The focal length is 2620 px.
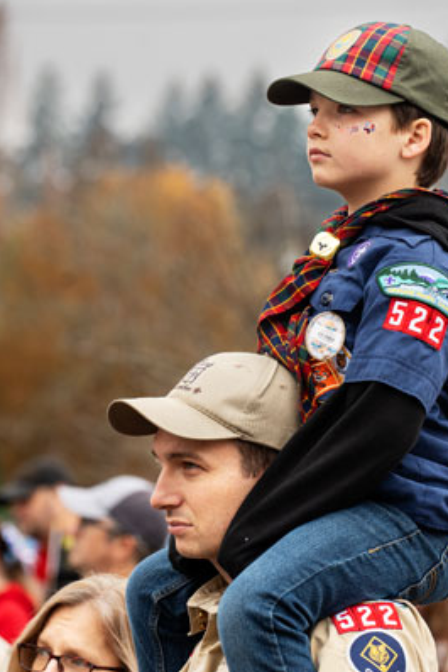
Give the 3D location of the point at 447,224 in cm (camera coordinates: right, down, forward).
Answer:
(51, -26, 603)

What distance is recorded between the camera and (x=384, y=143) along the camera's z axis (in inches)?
246

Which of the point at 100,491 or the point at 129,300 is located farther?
the point at 129,300

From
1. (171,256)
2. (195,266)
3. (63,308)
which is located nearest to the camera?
(195,266)

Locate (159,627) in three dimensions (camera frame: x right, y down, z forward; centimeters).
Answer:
(-16, 71, 637)

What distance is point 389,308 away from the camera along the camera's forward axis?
5531 millimetres

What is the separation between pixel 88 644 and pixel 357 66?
2.27 metres

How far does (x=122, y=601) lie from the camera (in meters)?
7.95

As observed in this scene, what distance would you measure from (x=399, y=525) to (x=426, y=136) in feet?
3.83

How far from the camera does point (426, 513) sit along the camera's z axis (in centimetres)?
560

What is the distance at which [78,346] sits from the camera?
193 ft

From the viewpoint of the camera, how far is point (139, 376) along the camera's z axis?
47.8 metres

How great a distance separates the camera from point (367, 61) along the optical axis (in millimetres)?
6206

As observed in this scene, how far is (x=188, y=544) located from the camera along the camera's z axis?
19.3 feet

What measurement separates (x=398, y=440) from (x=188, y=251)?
43.3 meters

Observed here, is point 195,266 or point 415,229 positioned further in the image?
point 195,266

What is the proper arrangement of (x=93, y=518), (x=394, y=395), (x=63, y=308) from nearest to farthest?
(x=394, y=395)
(x=93, y=518)
(x=63, y=308)

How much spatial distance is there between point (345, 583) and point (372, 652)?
152 mm

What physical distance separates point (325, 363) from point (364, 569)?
0.55 meters

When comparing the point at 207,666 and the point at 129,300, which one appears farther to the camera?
the point at 129,300

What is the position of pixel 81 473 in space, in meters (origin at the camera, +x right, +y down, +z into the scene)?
(-3.07, 2.96, 56.76)

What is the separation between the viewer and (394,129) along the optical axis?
6259 millimetres

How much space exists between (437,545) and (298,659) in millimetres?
551
